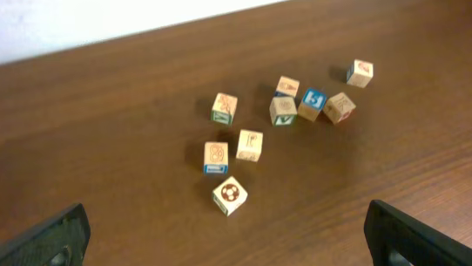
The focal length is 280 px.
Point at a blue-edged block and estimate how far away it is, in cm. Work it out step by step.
Location: (313, 99)
Edge pixels: (304, 94), (324, 104)
Apparent span = sqrt((324 - 304)^2 + (104 - 94)^2) = 22 px
True span ≈ 3.1 cm
Depth = focal length * true span / apparent span = 280 * 3.1 / 22 = 39.5 cm
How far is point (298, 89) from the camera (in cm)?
46.7
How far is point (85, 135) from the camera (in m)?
0.396
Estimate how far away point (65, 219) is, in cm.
8.1
